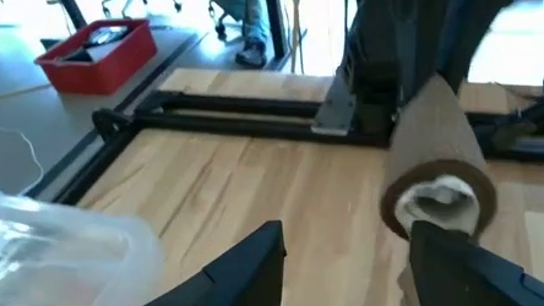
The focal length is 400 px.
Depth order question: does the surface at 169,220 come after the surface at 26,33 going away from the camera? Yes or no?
No
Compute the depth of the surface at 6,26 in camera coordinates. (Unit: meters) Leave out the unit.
3.42
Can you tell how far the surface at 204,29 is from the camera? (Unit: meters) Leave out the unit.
2.81
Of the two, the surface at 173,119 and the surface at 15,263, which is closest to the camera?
surface at 15,263
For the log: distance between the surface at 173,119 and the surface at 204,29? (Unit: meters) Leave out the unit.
2.34
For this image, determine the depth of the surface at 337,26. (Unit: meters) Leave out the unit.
2.46
